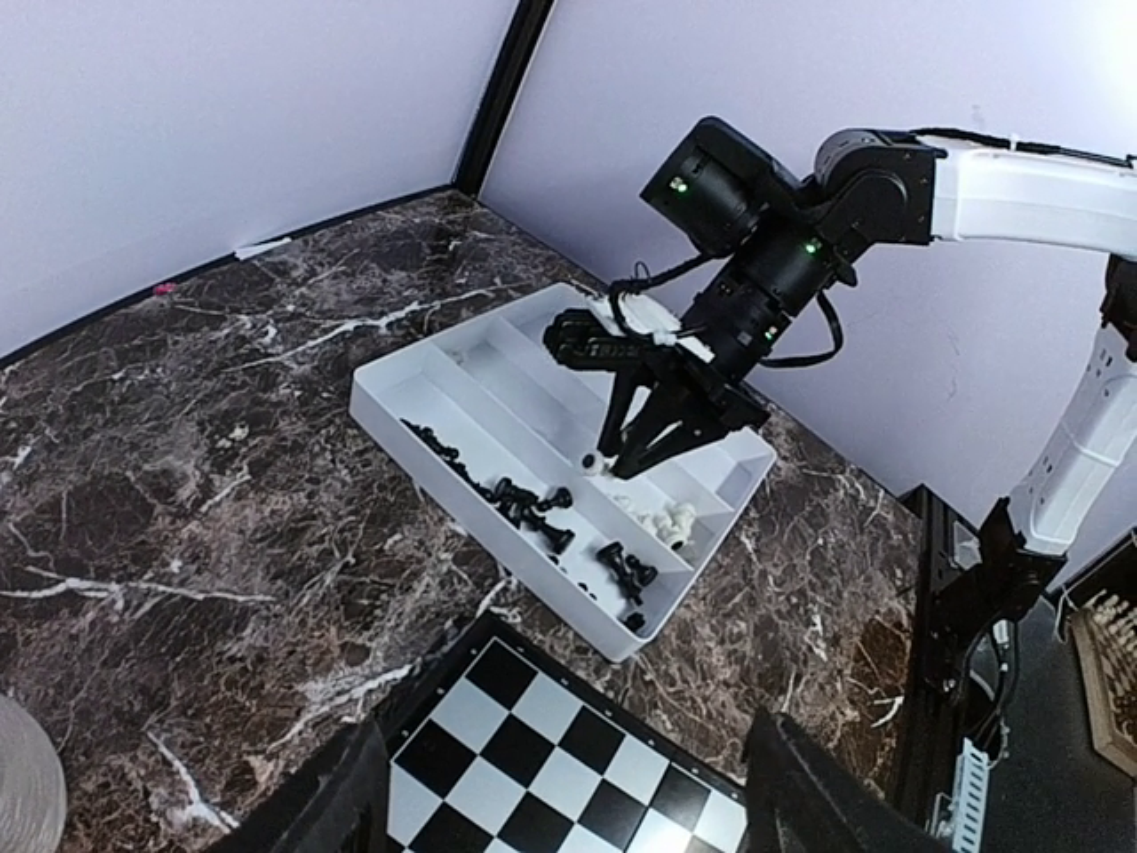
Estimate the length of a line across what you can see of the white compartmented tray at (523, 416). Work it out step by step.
Actual size ≈ 27.1 cm
Edge pixels: (443, 333), (704, 566)
Size in pixels = √((704 - 443)² + (566 - 333)²) = 350 px
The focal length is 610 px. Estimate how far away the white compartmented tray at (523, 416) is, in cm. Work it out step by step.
Depth = focal length · actual size / size in pixels = 610 · 27.1 / 350 = 47.2 cm
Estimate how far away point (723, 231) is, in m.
0.34
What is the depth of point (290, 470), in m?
0.38
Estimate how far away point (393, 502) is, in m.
0.39
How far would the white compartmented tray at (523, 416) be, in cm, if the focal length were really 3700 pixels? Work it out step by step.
Depth = focal length · actual size / size in pixels = 3700 · 27.1 / 350 = 286.5 cm
